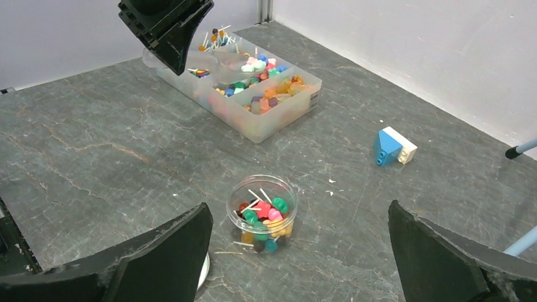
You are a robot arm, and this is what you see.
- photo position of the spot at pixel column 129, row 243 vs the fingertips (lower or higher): lower
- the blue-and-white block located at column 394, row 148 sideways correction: right by 15.2 centimetres
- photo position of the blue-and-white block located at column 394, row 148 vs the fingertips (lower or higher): higher
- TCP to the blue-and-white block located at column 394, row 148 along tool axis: 27.3 centimetres
